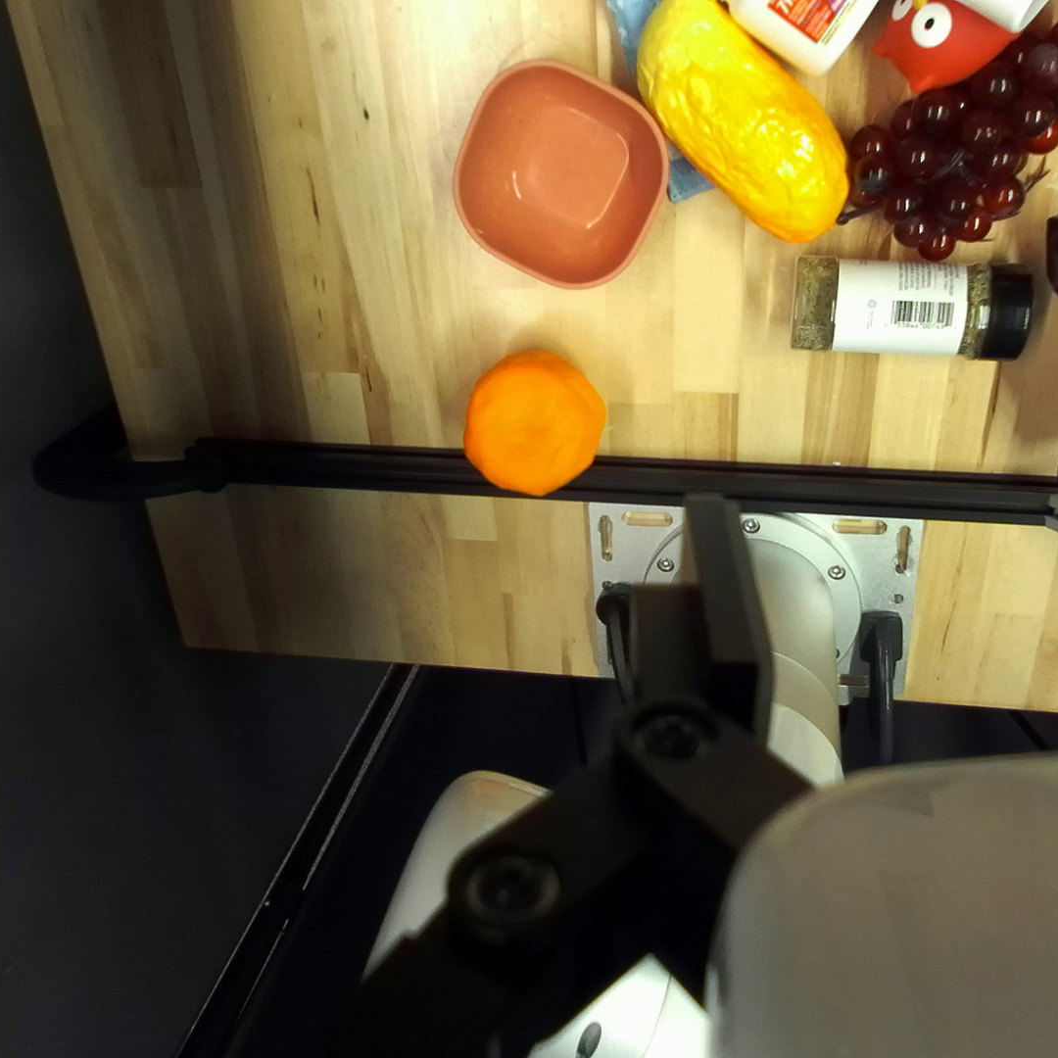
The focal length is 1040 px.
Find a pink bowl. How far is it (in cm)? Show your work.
Pixel: (562, 167)
Edges: (468, 128), (650, 221)
Apparent size = sqrt((650 - 468)^2 + (221 - 128)^2) = 204 px
Physical size ≈ 9.6 cm
Depth = focal length * physical size / apparent size = 1040 * 9.6 / 204 = 48.9 cm
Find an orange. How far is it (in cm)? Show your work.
Pixel: (537, 406)
Edges: (517, 491), (552, 354)
Apparent size = sqrt((552 - 517)^2 + (491 - 354)^2) = 141 px
Physical size ≈ 7.2 cm
Depth = focal length * physical size / apparent size = 1040 * 7.2 / 141 = 53.1 cm
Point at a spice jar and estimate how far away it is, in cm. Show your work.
Pixel: (876, 307)
Edges: (794, 302), (1032, 314)
Apparent size = sqrt((1032 - 794)^2 + (314 - 302)^2) = 238 px
Physical size ≈ 10.6 cm
Depth = focal length * physical size / apparent size = 1040 * 10.6 / 238 = 46.3 cm
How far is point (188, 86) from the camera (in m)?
0.521
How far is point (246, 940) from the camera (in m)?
0.834
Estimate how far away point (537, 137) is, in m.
0.490
